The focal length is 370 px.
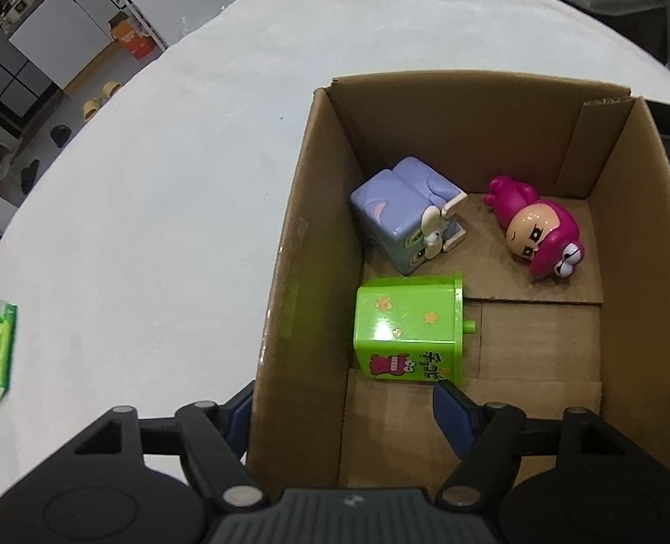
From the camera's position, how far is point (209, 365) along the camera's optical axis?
0.778 ft

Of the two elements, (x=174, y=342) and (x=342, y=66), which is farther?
(x=342, y=66)

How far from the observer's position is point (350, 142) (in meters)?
0.190

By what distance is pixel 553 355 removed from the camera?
16.7 centimetres

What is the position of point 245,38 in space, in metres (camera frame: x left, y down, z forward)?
(0.117, -0.301, 0.400)

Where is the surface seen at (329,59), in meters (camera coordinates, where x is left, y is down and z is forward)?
(0.007, -0.209, 0.323)

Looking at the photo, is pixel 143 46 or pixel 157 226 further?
pixel 143 46

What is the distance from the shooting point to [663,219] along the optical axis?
0.333ft

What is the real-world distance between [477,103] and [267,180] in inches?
6.97

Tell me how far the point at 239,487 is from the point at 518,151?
18.8cm

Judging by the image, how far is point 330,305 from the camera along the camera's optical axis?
170mm

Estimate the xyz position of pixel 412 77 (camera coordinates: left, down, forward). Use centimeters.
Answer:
(-3.3, -8.8, 14.8)

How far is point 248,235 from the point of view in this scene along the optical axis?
10.53 inches

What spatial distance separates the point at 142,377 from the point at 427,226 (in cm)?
23.3

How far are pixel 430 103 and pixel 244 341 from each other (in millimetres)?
178

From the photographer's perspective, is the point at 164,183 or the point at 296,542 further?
the point at 164,183

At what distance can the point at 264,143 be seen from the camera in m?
0.302

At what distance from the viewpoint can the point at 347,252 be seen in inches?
7.39

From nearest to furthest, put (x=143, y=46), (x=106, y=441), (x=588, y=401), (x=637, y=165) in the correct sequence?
(x=106, y=441) → (x=637, y=165) → (x=588, y=401) → (x=143, y=46)

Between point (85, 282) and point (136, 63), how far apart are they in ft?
6.040

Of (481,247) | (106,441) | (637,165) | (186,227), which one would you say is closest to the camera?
(106,441)

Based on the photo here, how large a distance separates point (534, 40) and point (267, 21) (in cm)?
32.4

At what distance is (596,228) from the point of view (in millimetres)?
175
